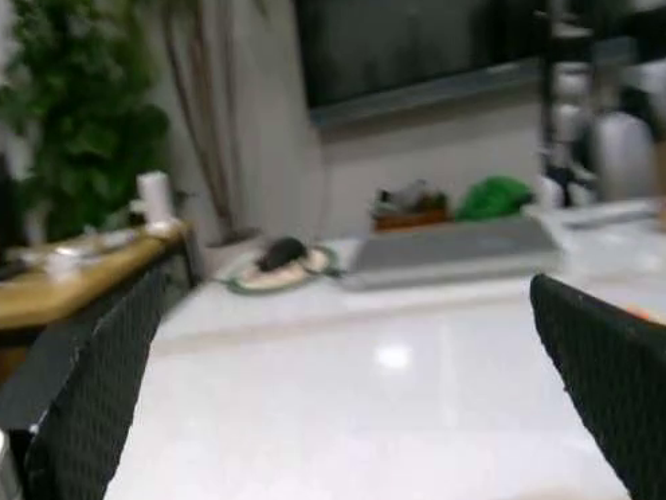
| range to the spot at (110, 196) | 2.26 meters. |
| depth of the spot at (290, 370) | 0.51 meters. |
| d_depth(the spot at (505, 199), the spot at (408, 491)) | 1.78 meters. |
| the spot at (341, 254) camera distance | 0.84 meters. |
| Euclidean the spot at (110, 196)–the spot at (380, 188) | 1.49 meters. |
